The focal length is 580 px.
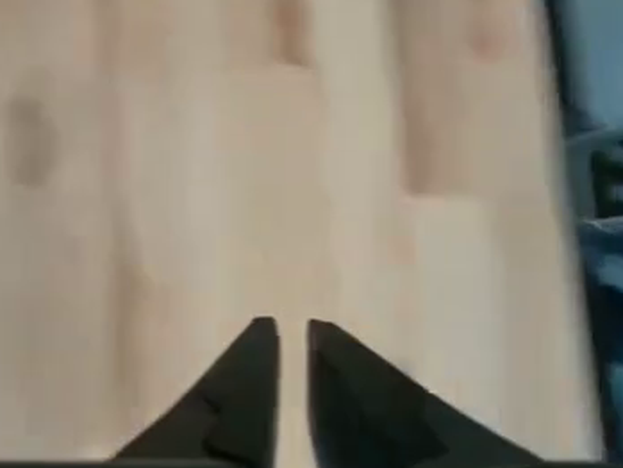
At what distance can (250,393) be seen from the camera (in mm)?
71

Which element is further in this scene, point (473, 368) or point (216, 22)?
point (473, 368)

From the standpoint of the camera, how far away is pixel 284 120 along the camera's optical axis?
0.807 ft

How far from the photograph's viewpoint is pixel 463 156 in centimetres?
28.9

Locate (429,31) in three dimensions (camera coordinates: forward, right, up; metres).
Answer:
(0.289, 0.056, 0.098)

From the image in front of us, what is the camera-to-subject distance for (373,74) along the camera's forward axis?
271mm

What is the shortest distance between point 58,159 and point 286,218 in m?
0.092

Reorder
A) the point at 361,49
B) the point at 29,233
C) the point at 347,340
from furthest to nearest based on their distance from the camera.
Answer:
1. the point at 361,49
2. the point at 29,233
3. the point at 347,340

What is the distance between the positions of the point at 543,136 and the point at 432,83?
7.2 cm

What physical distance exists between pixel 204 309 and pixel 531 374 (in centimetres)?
16.8

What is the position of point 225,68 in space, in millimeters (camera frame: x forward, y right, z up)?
(236, -36, 68)

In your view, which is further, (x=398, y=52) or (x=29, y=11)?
(x=398, y=52)

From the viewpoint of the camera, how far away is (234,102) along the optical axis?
23.6 cm

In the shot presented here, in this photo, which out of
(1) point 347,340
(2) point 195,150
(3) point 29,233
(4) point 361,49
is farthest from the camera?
(4) point 361,49

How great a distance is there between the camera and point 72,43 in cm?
20.8

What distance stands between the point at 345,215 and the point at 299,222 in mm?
23

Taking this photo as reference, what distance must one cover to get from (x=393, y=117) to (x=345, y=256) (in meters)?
0.071

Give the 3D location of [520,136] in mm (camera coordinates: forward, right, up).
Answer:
(308, 105, 49)

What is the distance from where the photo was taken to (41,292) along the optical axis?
0.192 meters

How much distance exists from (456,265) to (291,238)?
0.279 ft

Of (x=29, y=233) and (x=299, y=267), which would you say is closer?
(x=29, y=233)

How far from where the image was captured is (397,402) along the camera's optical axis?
72mm

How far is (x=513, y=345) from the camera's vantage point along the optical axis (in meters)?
0.288
